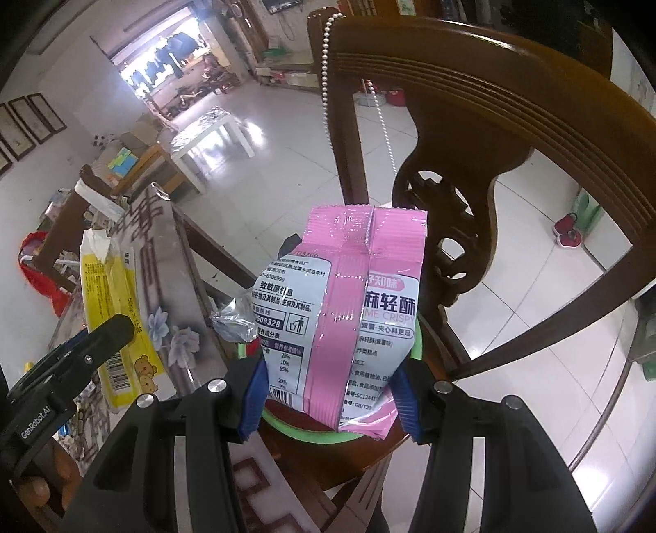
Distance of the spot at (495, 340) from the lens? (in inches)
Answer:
Close to 30.3 inches.
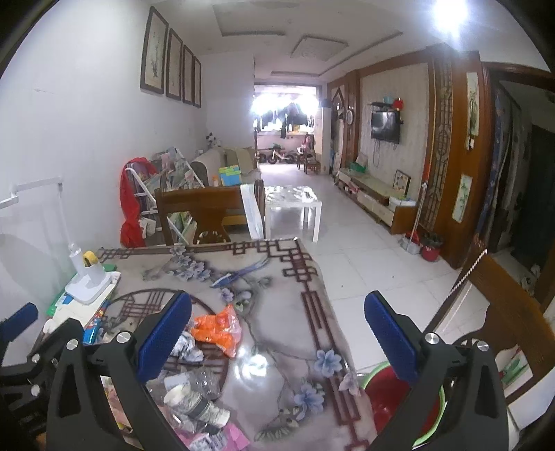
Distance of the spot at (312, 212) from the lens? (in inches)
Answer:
Close to 92.5 inches.
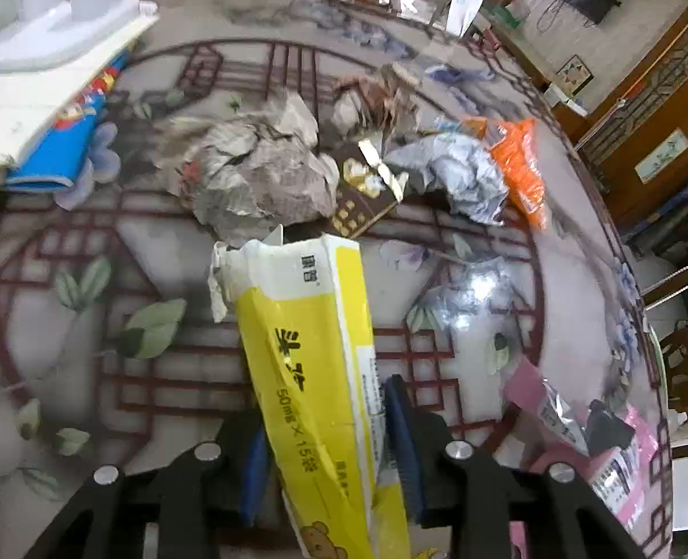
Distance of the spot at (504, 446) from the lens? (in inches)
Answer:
Close to 7.4 inches.
